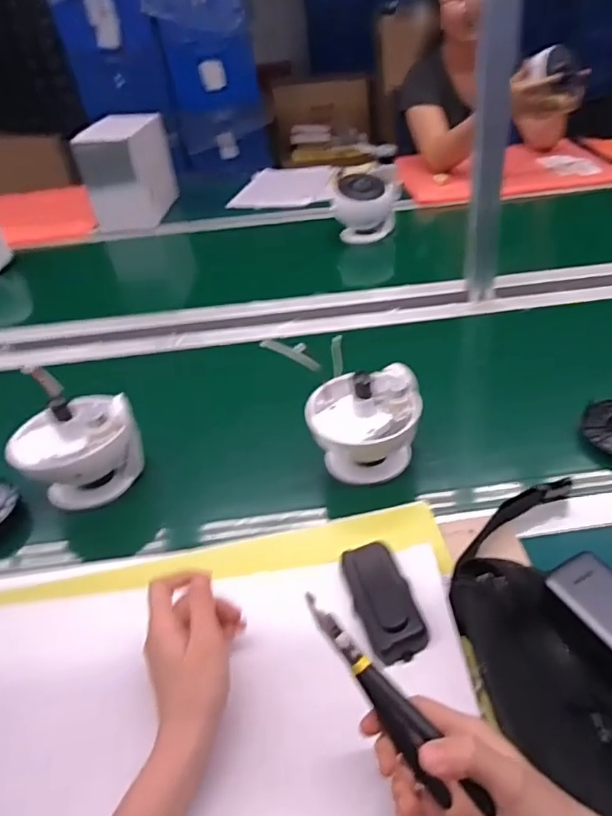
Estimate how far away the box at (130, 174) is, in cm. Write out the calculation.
Edge pixels: (110, 115), (144, 230)
Real size ≈ 27.8 cm
Apparent size = sqrt((144 - 110)^2 + (230 - 115)^2) = 120 px
Focal length ≈ 560 px
Distance = focal length * real size / apparent size = 560 * 27.8 / 120 = 129.7 cm
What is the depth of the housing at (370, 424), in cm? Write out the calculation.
Edge pixels: (364, 372), (364, 485)
Real size ≈ 12.5 cm
Apparent size = 485 - 372 = 113 px
Distance = focal length * real size / apparent size = 560 * 12.5 / 113 = 61.9 cm
